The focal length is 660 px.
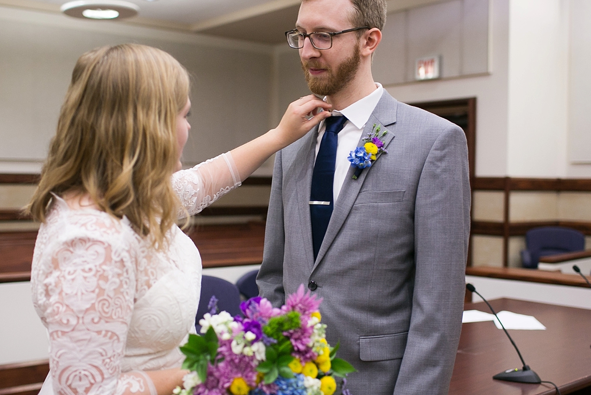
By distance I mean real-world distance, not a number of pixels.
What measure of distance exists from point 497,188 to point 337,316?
5822 millimetres

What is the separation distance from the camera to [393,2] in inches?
305

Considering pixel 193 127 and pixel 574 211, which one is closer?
pixel 574 211

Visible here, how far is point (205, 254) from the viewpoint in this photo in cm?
485

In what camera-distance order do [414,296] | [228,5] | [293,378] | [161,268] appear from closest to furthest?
[293,378] → [161,268] → [414,296] → [228,5]

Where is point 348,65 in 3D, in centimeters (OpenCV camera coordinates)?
(13, -32, 159)

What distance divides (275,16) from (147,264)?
7673 millimetres

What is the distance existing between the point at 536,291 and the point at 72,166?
342 centimetres

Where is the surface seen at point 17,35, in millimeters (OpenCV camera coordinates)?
(-3451, -2010, 8163)

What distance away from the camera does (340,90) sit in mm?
1627

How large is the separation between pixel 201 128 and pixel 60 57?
2149mm

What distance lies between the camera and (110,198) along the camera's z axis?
1.13m

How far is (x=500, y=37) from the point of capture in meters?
6.79

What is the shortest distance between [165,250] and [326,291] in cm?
47

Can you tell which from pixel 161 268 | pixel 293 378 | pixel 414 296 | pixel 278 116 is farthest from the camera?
pixel 278 116

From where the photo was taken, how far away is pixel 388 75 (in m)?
7.85

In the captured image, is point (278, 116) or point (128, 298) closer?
point (128, 298)

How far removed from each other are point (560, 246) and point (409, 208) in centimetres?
580

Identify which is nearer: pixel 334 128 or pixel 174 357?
pixel 174 357

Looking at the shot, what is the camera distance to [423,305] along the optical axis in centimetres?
143

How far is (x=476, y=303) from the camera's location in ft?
11.4

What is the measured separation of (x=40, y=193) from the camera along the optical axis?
1.18 metres

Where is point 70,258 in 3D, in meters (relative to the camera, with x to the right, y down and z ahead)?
(-0.37, 0.10, 1.07)
